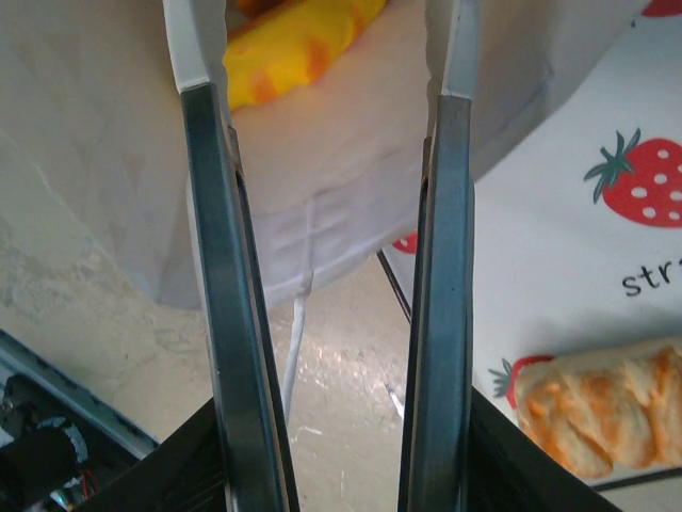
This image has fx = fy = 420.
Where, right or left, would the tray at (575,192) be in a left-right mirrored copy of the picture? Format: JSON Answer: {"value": "left"}
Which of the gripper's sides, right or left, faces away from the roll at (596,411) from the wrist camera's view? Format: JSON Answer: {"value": "left"}
